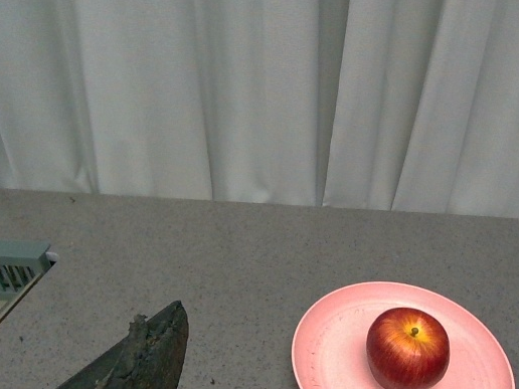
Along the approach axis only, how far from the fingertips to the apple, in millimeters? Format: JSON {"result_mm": 188}
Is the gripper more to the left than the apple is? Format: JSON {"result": true}
